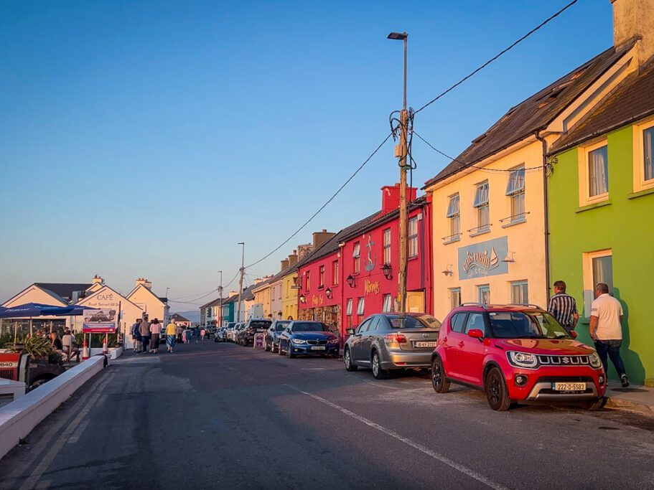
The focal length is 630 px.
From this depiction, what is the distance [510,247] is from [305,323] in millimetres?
11119

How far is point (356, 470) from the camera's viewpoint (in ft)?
19.7

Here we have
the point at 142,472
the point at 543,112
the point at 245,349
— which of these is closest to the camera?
the point at 142,472

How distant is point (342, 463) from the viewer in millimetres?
6291

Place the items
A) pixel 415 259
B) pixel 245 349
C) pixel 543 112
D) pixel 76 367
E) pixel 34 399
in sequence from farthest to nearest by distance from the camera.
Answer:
pixel 245 349
pixel 415 259
pixel 543 112
pixel 76 367
pixel 34 399

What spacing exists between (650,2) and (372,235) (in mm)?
15858

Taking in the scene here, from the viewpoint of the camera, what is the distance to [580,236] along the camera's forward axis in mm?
14189

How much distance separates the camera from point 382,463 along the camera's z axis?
246 inches

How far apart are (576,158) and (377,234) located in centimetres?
1459

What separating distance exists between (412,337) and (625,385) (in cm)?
456

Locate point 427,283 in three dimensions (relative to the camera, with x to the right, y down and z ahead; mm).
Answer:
(3701, 1428, 23178)

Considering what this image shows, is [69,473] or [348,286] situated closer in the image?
[69,473]

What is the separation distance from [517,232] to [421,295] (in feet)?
25.7

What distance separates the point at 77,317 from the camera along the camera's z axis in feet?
195

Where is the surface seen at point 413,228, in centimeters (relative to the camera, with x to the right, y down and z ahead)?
(345, -66, 2497)

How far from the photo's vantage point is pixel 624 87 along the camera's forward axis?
15.4m

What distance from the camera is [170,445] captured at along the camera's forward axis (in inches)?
289

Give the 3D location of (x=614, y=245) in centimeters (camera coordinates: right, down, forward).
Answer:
(595, 0, 1308)

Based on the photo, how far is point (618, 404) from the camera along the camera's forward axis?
9.97 meters

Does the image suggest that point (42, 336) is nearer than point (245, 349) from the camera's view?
Yes

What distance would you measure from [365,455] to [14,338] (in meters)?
16.5

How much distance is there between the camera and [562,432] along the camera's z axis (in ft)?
25.8

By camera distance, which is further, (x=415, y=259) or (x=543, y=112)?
(x=415, y=259)
